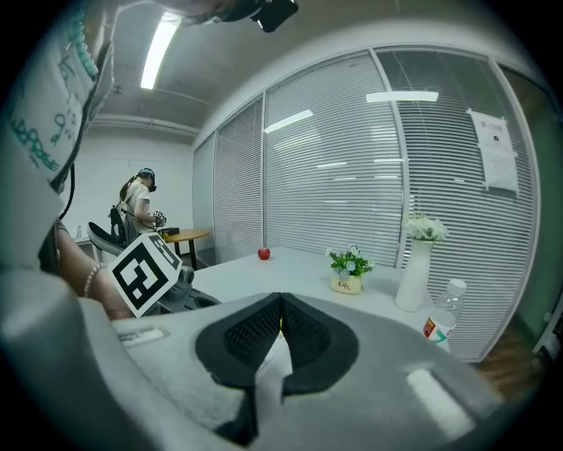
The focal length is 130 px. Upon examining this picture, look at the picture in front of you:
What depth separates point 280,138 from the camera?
1081mm

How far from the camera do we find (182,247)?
8.020ft

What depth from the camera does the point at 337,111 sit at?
755 mm

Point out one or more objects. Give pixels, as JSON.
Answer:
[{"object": "person", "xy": [140, 206]}]

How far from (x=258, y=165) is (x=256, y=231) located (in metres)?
0.677

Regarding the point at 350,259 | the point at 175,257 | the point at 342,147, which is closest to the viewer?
the point at 175,257

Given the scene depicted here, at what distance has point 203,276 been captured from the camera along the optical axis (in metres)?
0.574

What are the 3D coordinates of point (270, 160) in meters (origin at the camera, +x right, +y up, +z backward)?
(-0.112, 0.605, -1.171)

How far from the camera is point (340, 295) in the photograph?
0.449m

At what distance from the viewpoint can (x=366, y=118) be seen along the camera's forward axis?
25.66 inches

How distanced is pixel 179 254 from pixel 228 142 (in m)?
1.898

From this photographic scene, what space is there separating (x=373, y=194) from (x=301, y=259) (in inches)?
24.24

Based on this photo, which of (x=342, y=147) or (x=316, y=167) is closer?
(x=342, y=147)

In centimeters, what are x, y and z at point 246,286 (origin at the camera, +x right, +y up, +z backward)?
(-14.8, -25.5, -51.1)

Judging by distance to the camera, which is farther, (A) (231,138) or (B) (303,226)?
(A) (231,138)

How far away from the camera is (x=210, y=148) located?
1912 millimetres

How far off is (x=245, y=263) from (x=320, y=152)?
917 millimetres

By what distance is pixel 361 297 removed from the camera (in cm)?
42.3
